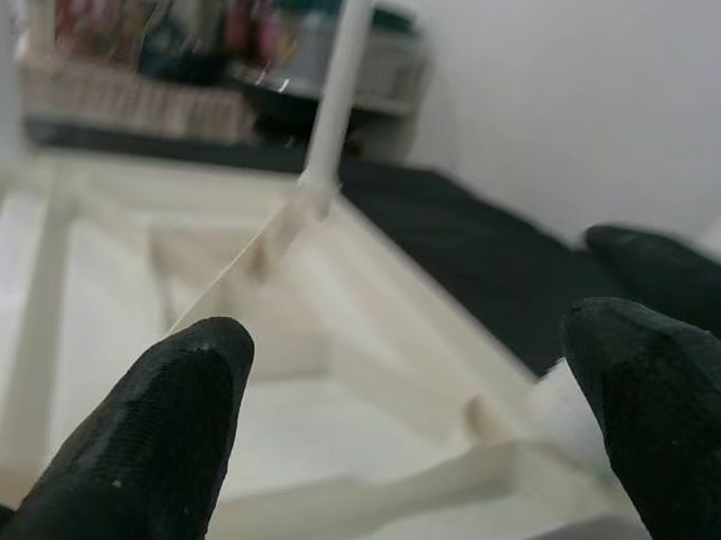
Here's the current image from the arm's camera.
The estimated depth of the spot at pixel (569, 140) from the camera is 34 inches.
The camera sees the spot at pixel (189, 417) at a depth of 3 inches.
Comparing the spot at pixel (689, 529) and the spot at pixel (635, 30), the more distant object is the spot at pixel (635, 30).
Measured in 3D, the distance from the spot at pixel (635, 30) to the spot at pixel (666, 412) is 37 inches.
The estimated depth of the spot at pixel (612, 357) from the camera is 3 inches.
